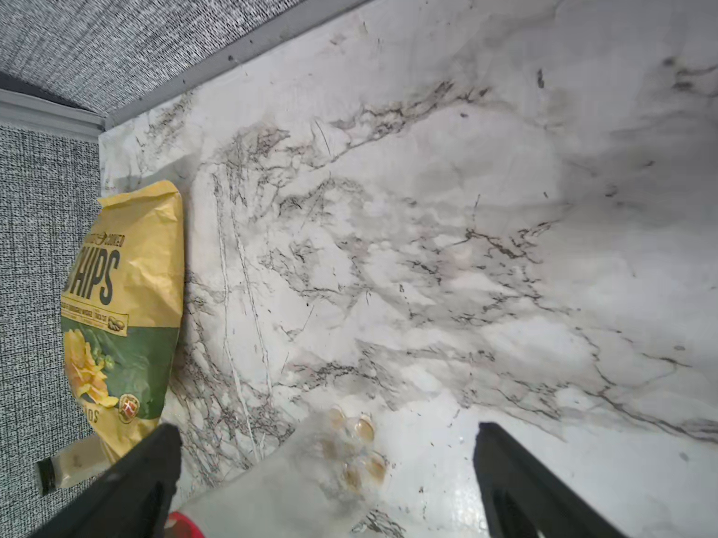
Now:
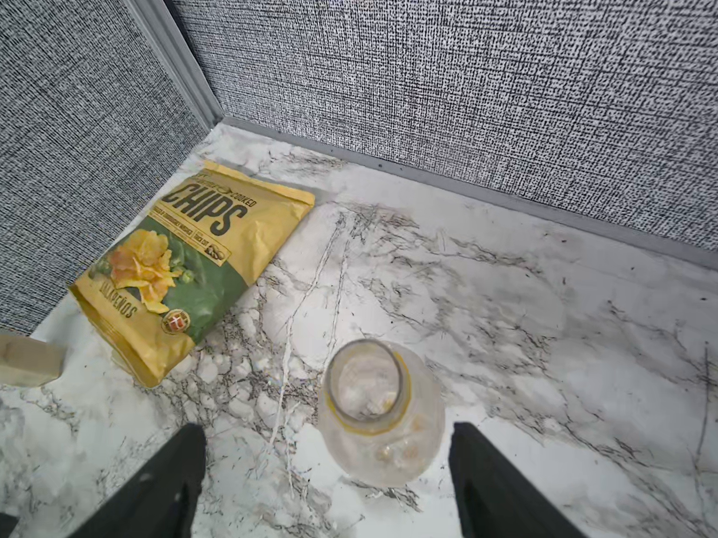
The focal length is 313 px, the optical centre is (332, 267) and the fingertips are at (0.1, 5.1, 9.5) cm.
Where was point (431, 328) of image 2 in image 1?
[351, 293]
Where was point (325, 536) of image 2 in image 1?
out of view
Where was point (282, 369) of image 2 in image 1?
[240, 401]
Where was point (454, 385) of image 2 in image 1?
[404, 371]
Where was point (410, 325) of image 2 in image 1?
[327, 300]
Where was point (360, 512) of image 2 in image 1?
out of view
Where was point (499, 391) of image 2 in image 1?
[468, 363]
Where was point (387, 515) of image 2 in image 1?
out of view
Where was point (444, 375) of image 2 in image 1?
[386, 359]
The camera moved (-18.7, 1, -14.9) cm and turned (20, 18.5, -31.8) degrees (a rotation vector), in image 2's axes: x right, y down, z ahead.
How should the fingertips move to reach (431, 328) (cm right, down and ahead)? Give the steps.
In image 1: (351, 293)
Lens distortion: small
Without the rotation = (351, 293) rotated by (-20, -18.5, 31.8) degrees = (197, 387)
Parallax in x = 197 - 431 = -234 px
Pixels from centre = 197 - 332 = -135 px
Depth = (focal length * move right - pixels from centre * move ahead) / parallax = (313 * (-18.7) - (-135) * (-14.9)) / (-234) = (-5853.1 - 2011.5) / (-234) = -7864.6 / (-234) = 33.6 cm
Right of the camera ~ 10.7 cm
Down from the camera ~ 6.1 cm
From the fingertips = (right, down, depth) - fingertips = (10.7, 6.1, 33.6) - (0.1, 5.1, 9.5) = (10.6, 1.0, 24.1) cm
Is that point where the fingertips would close? no
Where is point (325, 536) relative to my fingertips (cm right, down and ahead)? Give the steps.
In image 1: out of view, so can't triangulate
Estimated depth ~ 27.6 cm
Right of the camera ~ -0.6 cm
Down from the camera ~ 22.2 cm
From the fingertips = (right, down, depth) - fingertips = (-0.6, 22.2, 27.6) - (0.1, 5.1, 9.5) = (-0.7, 17.1, 18.1) cm
Is that point where the fingertips would close? no
